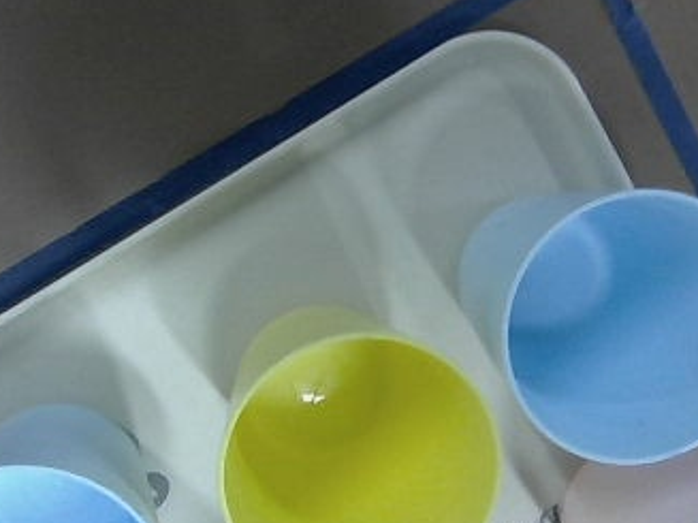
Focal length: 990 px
- What's the z-distance of the point at (353, 197) from the camera? A rough figure will do.
- 0.33 m
- What's the range from the camera to the point at (1, 387)? A rough figure will do.
- 0.32 m
- Determine whether the point at (442, 50) is positioned at a distance of less than 0.72 m from the camera. True or false?
- True
- The point at (603, 519) is how far from the camera? A rough figure will do.
- 0.32 m
- what is distance of the point at (214, 97) to the camera
A rough figure will do.
- 0.32 m
